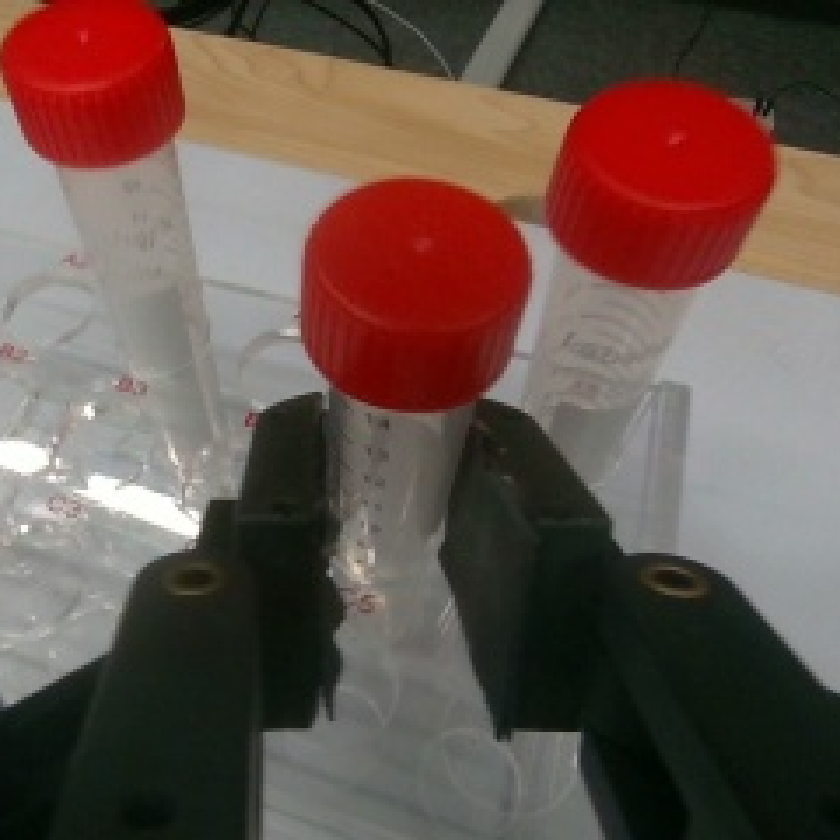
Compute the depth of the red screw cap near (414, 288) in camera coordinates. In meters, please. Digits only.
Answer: 0.054
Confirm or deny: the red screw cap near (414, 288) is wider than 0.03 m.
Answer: no
